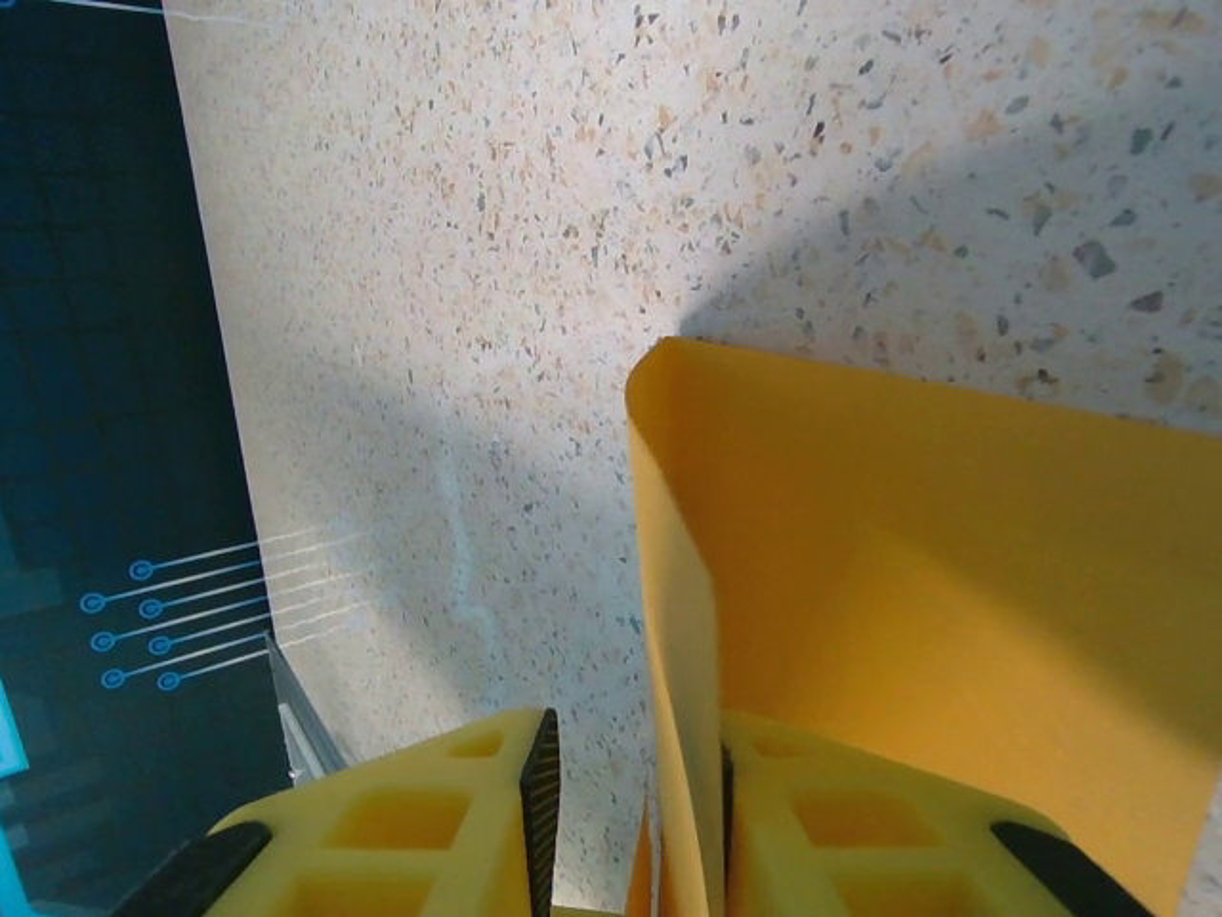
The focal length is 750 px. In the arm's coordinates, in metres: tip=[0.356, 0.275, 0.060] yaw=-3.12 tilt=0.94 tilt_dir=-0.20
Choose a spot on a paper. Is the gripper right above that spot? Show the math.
Paper: pixel (919, 610)
Going straight down, the gripper lands at: (869, 626)
Error right in the image ~ 0.008 m
Error up in the image ~ 0.006 m
Image right, in the arm's axes = (cos(yaw), sin(yaw)) = (cos(-3.12), sin(-3.12)) = (-1.000, -0.022)
Image up, in the arm's axes = (-sin(yaw), cos(yaw)) = (0.022, -1.000)
Move = error right * image right + error up * image up = 0.008 * (-1.000, -0.022) + 0.006 * (0.022, -1.000) = (-0.008, -0.006) m
Goal = tip + move = (0.356, 0.275) + (-0.008, -0.006) = (0.348, 0.269) m
Length of the move = sqrt((-0.008)**2 + (-0.006)**2) = 0.010 m
Lined up (within 0.02 m)? 0.010 < 0.02, so yes
